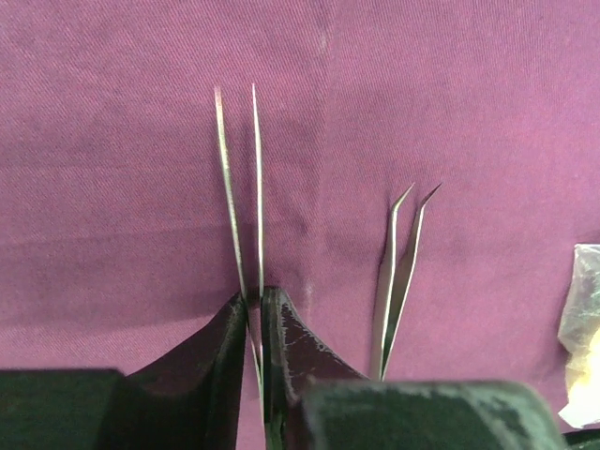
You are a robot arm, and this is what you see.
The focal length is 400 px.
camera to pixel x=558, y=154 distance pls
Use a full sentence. The z-distance from the camera to pixel x=558, y=154 is 6.0 inches.
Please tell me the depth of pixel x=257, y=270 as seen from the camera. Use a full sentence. Along the camera's viewing axis, pixel x=257, y=270 is 5.6 inches out.
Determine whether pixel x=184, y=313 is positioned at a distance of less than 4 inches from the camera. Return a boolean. false
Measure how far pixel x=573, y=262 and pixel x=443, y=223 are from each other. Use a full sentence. The estimated distance from pixel x=443, y=223 to pixel x=573, y=262 is 3.1 inches.
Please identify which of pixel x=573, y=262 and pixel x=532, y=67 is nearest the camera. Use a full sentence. Of pixel x=573, y=262 and pixel x=532, y=67, the one in front from the camera's view is pixel x=532, y=67.
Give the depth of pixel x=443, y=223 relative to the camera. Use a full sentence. Pixel x=443, y=223 lies at roughly 6.1 inches from the camera.
